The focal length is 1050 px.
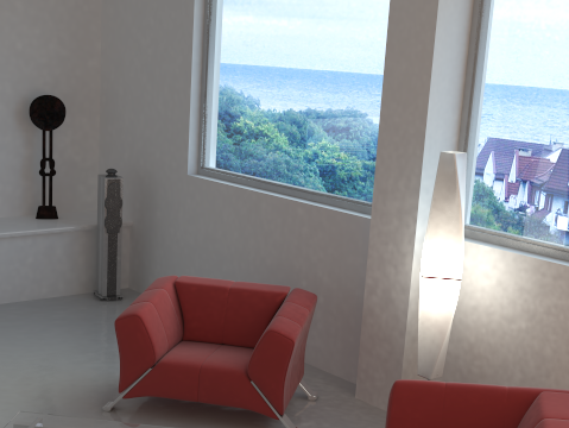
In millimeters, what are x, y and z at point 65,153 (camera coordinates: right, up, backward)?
(-2064, 574, -9896)

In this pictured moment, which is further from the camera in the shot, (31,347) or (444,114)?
(31,347)

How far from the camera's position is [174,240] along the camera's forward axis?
30.3 ft

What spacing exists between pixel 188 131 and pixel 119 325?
2.79 metres

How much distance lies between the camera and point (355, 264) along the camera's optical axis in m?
7.50

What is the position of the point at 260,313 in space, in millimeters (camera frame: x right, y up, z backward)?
(-158, -662, -7045)

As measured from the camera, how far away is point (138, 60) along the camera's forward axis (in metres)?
9.48

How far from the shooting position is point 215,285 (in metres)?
7.16

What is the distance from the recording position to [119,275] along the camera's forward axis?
938cm

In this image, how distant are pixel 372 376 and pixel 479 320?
0.87 metres

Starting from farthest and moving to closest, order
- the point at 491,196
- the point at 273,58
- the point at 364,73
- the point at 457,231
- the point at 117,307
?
the point at 117,307, the point at 273,58, the point at 364,73, the point at 491,196, the point at 457,231

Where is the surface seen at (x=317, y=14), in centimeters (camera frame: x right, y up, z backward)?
(23, 142, -783)

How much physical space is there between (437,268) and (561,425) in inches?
62.0

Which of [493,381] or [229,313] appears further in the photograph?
[229,313]

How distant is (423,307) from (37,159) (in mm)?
4678

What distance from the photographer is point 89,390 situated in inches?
277

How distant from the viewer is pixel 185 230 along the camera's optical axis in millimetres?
9076

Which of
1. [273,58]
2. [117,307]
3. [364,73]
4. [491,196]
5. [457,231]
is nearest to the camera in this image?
[457,231]

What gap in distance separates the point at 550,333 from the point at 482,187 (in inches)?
40.6

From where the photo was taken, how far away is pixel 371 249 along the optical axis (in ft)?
23.2

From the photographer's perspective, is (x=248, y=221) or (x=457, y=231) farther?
(x=248, y=221)

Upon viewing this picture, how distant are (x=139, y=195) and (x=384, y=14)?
323cm

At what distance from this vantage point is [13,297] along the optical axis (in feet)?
29.9
